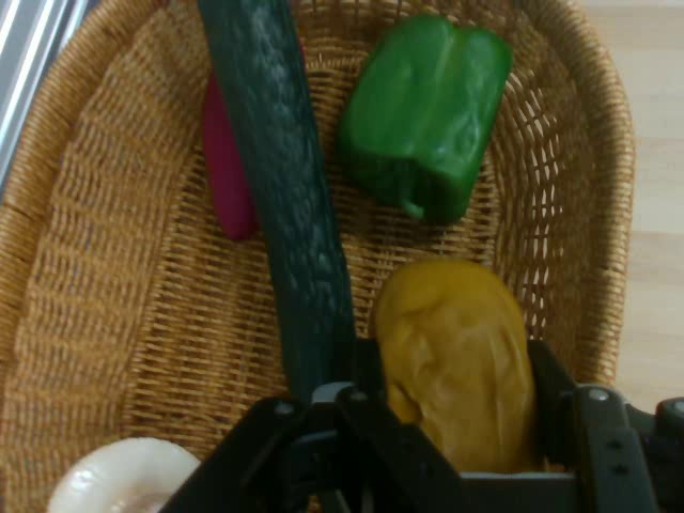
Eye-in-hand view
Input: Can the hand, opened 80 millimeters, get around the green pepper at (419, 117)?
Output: Yes.
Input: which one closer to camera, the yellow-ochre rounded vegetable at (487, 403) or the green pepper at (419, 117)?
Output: yellow-ochre rounded vegetable
